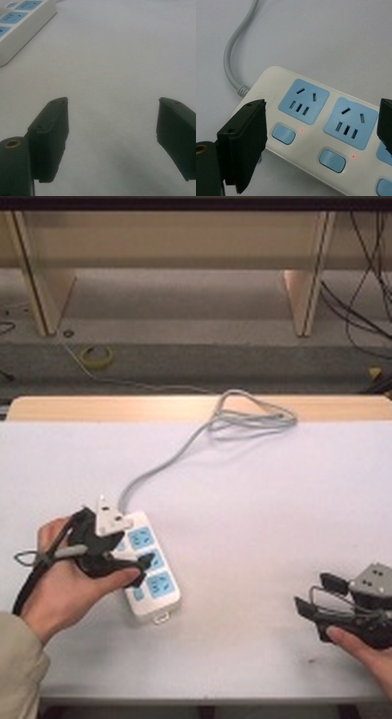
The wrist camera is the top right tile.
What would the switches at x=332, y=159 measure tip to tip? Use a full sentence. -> Measured along its longest side, the switches at x=332, y=159 is about 1.8 cm.
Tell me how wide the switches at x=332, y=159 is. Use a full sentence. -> The width across the switches at x=332, y=159 works out to 1.1 cm.
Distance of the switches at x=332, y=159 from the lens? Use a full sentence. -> Looking through the camera, the switches at x=332, y=159 is about 12.7 cm away.
